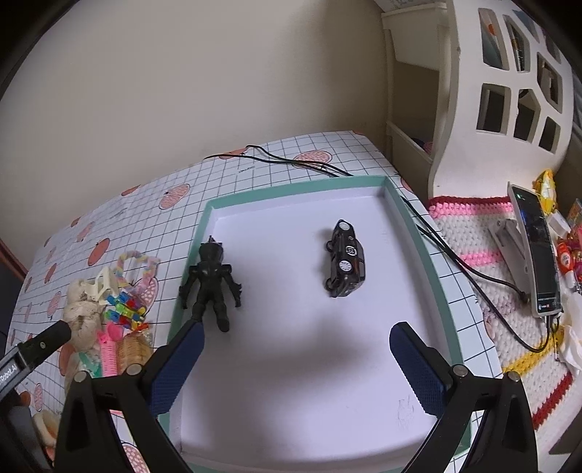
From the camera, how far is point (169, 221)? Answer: Approximately 312 millimeters.
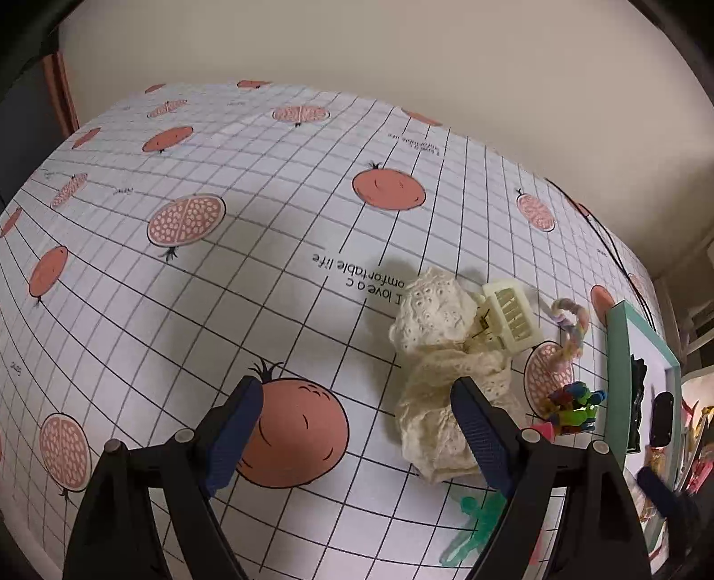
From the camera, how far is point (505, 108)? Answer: Approximately 311 millimeters.
